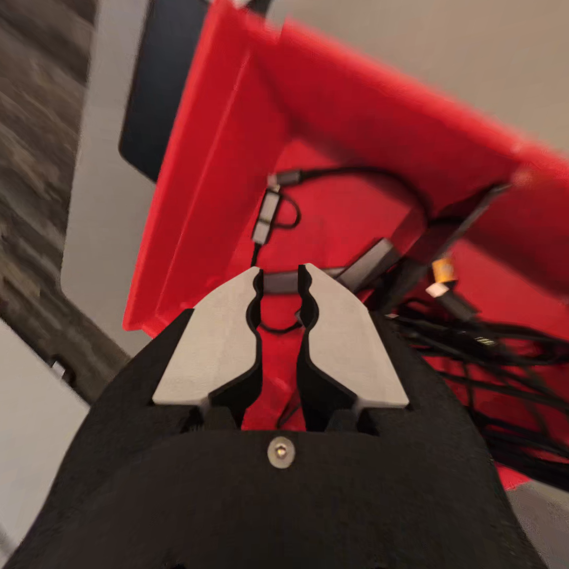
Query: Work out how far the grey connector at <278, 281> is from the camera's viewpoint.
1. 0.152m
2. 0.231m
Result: 2. 0.231m
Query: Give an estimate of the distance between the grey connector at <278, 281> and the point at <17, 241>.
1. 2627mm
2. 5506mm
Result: 1. 2627mm
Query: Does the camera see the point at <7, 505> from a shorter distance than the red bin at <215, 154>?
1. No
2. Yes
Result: 1. No
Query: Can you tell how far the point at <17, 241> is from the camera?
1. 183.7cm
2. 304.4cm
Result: 1. 183.7cm
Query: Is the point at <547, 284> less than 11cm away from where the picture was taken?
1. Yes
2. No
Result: 2. No
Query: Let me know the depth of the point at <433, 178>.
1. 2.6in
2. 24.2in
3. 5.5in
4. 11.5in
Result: 3. 5.5in
